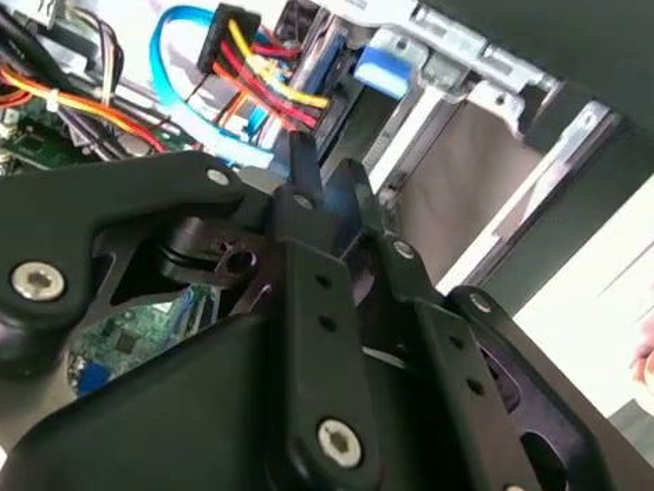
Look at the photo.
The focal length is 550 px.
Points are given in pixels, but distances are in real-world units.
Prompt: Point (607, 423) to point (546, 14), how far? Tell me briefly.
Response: 100 millimeters or so.

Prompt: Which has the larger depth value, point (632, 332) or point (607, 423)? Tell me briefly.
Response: Point (632, 332) is further away.

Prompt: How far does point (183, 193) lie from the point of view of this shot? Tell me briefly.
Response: I'd say 100 millimeters.

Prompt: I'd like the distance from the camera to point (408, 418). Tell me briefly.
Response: Depth: 87 millimeters.

